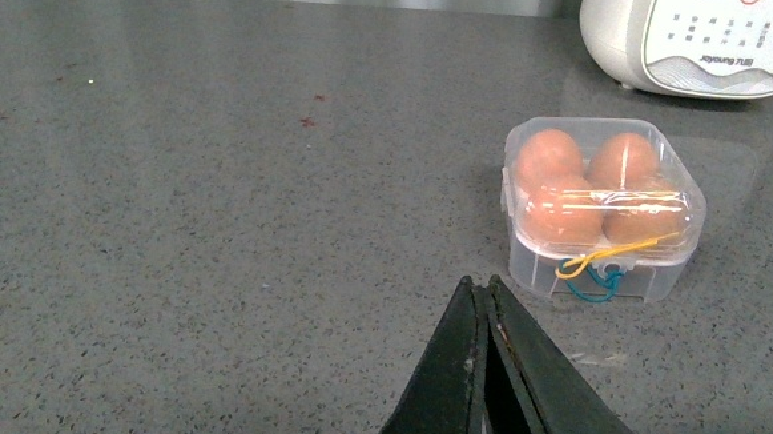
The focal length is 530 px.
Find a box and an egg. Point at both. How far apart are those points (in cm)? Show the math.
Box: at (604, 208), depth ≈ 27.0 cm
Egg: at (551, 155), depth ≈ 31.1 cm
Difference in the image plane ≈ 3.4 cm
Depth difference = 31.1 - 27.0 = 4.1 cm
Straight-line distance = sqrt(difference in the image plane^2 + depth difference^2) = sqrt(3.4^2 + 4.1^2) = 5.3 cm
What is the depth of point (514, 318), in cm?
8.5
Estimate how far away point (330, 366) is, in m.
0.250
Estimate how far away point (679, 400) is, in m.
0.245
